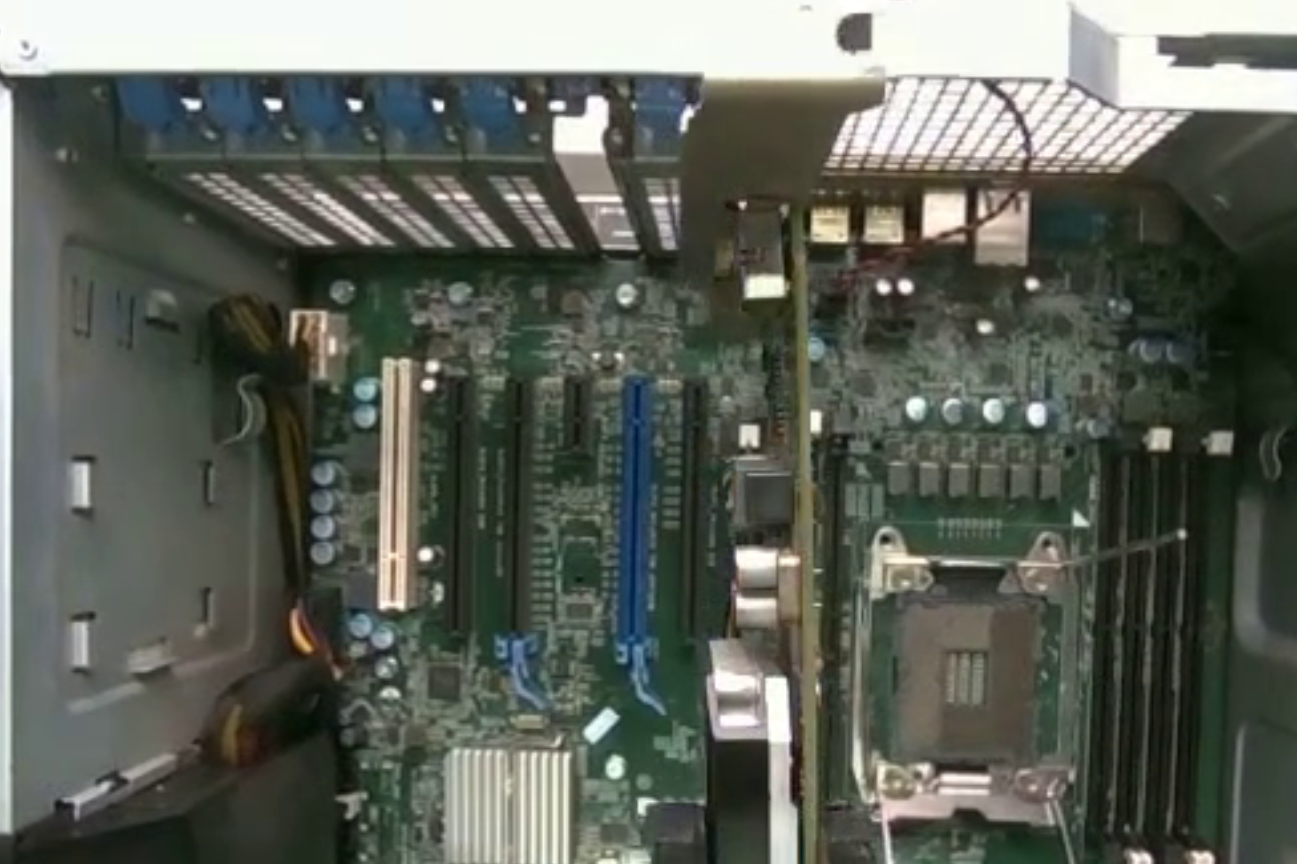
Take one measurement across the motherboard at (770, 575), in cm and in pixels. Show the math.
Real size ≈ 30.8 cm
Endpoints: (340, 595), (1224, 556)
Size in the image = √((1224 - 340)² + (595 - 556)²) = 885 px
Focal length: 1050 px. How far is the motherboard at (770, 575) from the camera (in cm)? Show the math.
Depth = focal length · real size / size in the image = 1050 · 30.8 / 885 = 36.5 cm
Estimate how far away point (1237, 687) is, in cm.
35.8
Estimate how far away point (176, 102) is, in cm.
24.9
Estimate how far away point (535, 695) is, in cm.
36.8
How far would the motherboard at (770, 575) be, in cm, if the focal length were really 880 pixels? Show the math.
Depth = focal length · real size / size in the image = 880 · 30.8 / 885 = 30.6 cm
